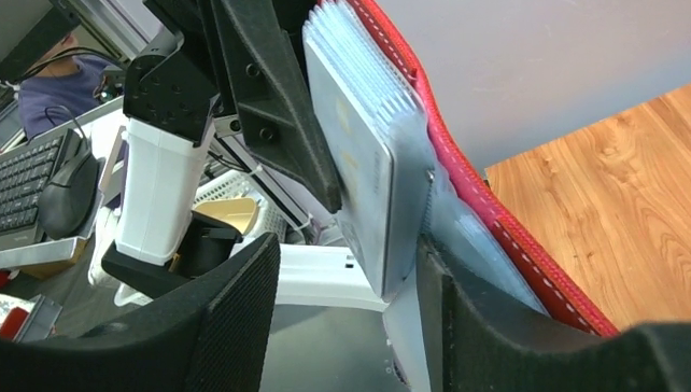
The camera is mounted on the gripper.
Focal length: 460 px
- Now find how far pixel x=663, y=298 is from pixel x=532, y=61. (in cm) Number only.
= 34.8
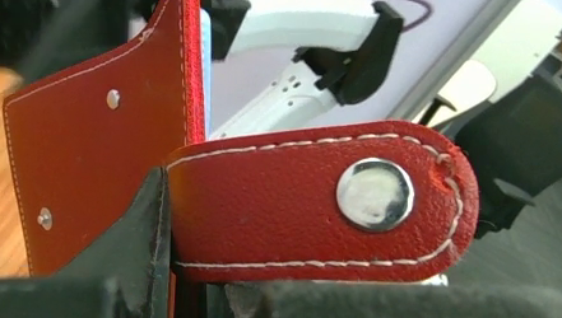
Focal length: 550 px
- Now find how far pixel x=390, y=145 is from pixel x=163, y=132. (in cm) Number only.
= 7.4
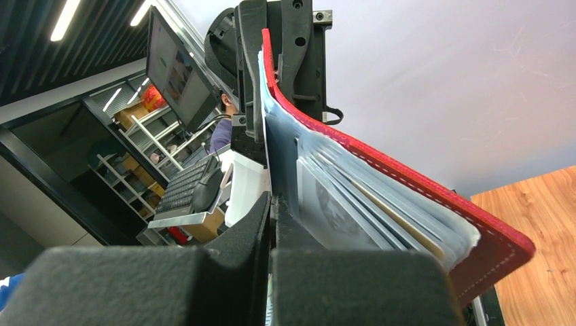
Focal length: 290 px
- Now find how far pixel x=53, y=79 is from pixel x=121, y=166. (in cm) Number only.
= 135.8
